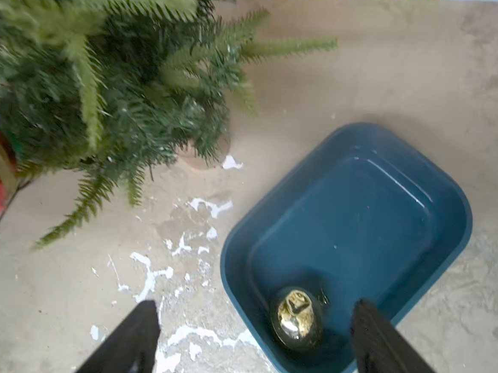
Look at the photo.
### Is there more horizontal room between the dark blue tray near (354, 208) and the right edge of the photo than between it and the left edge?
No.

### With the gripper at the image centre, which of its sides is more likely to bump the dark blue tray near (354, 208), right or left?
Right.

